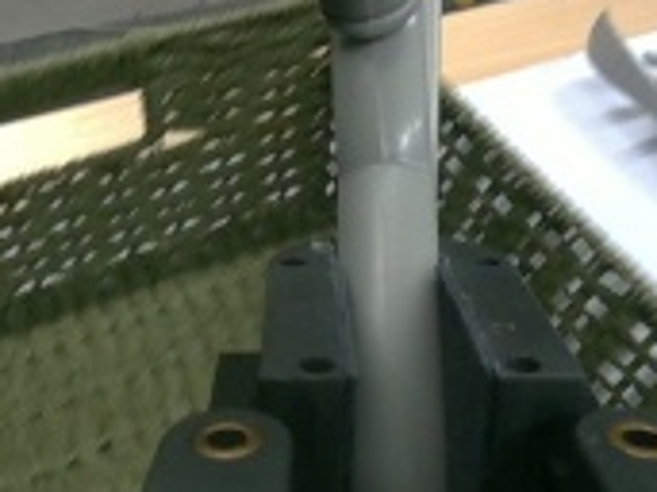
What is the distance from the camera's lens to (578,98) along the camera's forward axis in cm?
51.2

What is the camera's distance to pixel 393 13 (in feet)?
0.358

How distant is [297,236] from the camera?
404 mm

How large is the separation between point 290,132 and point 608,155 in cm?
20.1

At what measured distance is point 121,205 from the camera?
1.170 ft

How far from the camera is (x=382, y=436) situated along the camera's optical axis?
0.307 ft

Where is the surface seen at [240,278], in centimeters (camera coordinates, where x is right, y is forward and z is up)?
(-4.1, 38.0, -1.5)

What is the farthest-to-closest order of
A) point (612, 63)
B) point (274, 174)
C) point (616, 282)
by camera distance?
1. point (612, 63)
2. point (274, 174)
3. point (616, 282)

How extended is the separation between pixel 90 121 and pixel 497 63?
0.876ft

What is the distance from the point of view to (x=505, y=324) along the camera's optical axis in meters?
0.087

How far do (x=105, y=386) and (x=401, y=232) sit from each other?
0.839 feet

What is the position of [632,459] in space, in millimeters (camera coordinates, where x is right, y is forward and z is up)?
(25, 69, -18)

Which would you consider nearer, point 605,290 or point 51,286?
point 605,290

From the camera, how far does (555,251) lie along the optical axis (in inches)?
10.67

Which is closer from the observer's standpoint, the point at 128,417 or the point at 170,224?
the point at 128,417

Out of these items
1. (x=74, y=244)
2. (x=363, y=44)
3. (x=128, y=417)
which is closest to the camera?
(x=363, y=44)

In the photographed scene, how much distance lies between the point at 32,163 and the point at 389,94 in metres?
0.358

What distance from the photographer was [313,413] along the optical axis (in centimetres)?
7.8

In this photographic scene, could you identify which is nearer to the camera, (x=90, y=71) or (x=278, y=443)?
(x=278, y=443)

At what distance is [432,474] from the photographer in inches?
3.63

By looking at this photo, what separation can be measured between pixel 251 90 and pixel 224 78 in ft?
0.052

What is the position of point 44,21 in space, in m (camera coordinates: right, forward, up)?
(-0.590, 1.715, 0.465)

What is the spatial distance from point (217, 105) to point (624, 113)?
10.86 inches
